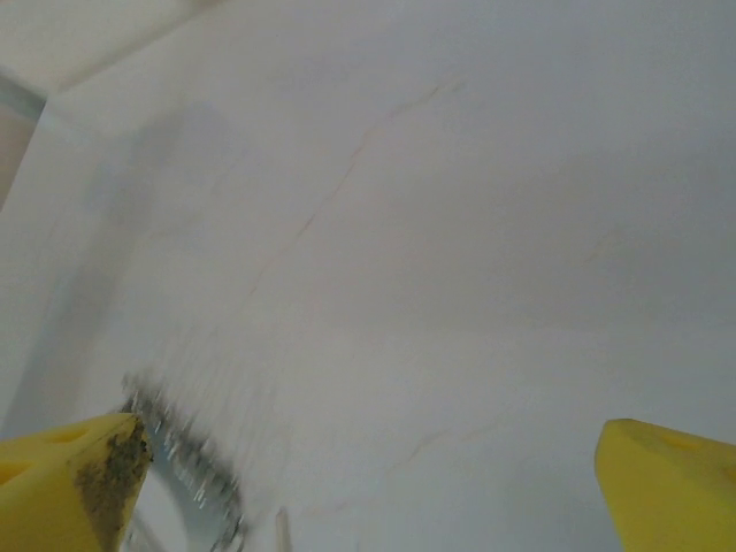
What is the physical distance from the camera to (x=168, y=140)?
0.459 meters

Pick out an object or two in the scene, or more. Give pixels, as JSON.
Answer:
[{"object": "keyring", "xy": [184, 460]}]

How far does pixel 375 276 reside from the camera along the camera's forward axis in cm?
27.1

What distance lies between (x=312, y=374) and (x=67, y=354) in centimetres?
29.3

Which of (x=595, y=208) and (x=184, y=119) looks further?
(x=184, y=119)

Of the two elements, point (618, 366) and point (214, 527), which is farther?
point (214, 527)

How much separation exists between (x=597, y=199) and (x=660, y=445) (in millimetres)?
168

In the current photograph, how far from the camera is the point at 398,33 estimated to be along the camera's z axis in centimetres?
33.3

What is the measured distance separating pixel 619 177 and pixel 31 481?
0.241 metres

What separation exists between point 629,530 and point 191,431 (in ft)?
0.932

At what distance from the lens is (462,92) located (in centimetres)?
28.4

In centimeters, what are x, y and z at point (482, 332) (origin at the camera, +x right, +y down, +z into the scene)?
(5.8, 2.8, 22.6)

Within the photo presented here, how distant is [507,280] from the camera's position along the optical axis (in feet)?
0.748

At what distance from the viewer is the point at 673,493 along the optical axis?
72 millimetres

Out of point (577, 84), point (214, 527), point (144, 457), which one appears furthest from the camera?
point (214, 527)

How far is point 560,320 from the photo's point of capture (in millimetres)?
209

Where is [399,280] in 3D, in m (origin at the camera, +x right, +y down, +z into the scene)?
(0.020, 0.002, 0.261)

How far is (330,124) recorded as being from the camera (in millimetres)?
338
